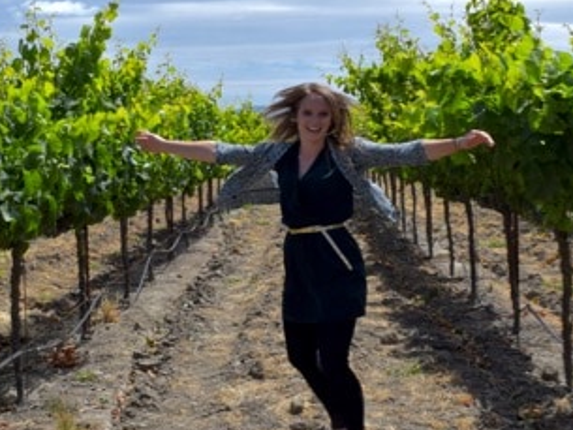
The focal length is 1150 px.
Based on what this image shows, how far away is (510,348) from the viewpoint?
10602 millimetres

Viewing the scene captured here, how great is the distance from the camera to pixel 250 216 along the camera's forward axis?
31.8 meters

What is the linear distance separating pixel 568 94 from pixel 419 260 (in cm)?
1157

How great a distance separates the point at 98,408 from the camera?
9103 millimetres

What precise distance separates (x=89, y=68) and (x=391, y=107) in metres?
6.97

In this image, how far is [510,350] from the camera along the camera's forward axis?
10533 mm

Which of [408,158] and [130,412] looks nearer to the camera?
[408,158]

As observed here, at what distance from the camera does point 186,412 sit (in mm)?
9085

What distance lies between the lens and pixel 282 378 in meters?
9.52

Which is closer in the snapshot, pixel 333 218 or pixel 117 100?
pixel 333 218

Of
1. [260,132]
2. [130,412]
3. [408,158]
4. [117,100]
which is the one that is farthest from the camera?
[260,132]

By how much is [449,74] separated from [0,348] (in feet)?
18.2

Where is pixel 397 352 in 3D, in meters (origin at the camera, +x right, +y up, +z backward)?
(1.04, -1.28, -10.75)

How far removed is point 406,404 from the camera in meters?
8.59

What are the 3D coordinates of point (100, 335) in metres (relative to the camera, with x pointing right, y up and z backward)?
(-1.97, -1.27, -12.29)

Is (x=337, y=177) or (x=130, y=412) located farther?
(x=130, y=412)

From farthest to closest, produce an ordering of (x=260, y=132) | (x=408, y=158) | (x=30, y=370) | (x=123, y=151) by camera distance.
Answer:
(x=260, y=132) > (x=123, y=151) > (x=30, y=370) > (x=408, y=158)

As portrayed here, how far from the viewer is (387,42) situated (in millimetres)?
21056

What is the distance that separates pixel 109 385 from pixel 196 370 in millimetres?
1206

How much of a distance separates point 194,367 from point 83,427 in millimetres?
2620

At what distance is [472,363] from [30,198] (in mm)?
4104

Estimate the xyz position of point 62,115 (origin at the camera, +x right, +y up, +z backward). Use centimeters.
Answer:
(-255, 114, -1321)

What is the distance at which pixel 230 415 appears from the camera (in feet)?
27.7
